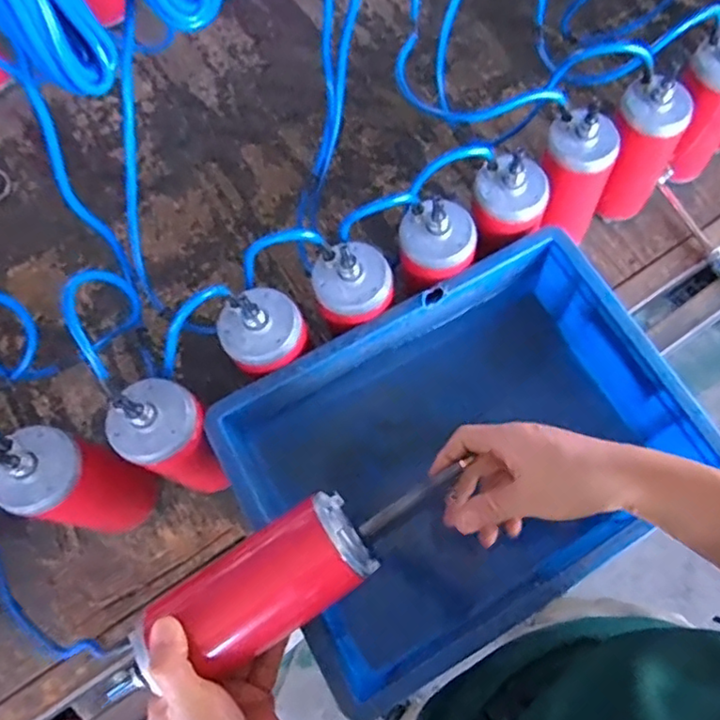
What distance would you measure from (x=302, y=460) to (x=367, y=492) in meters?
0.080

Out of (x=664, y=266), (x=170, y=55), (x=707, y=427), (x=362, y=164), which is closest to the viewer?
(x=707, y=427)

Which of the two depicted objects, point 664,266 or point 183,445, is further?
point 664,266

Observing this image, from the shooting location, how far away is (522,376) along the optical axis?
26.13 inches

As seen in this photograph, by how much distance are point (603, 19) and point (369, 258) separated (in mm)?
624

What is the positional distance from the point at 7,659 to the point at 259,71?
797mm

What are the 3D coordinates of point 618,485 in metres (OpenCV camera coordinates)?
(0.195, 0.094, 0.425)

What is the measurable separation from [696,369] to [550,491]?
1.162m

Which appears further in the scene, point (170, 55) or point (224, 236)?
point (170, 55)

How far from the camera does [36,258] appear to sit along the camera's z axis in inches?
32.34

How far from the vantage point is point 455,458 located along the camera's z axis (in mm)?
494

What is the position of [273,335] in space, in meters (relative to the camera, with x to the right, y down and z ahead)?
(-0.076, -0.022, 0.553)

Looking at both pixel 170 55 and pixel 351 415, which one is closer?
pixel 351 415

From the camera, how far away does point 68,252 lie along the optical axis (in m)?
0.815

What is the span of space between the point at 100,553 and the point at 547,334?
1.776 ft

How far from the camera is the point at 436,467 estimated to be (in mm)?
498

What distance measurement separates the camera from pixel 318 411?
65.3 cm

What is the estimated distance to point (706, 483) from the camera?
0.395 meters

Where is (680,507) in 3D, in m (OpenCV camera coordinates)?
(0.232, 0.106, 0.405)

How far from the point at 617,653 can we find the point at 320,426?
1.199 ft

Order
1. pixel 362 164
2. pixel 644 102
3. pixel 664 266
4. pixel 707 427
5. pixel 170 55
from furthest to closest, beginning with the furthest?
pixel 170 55, pixel 362 164, pixel 664 266, pixel 644 102, pixel 707 427

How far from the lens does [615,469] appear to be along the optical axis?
1.396 feet

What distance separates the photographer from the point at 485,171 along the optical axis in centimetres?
59.0
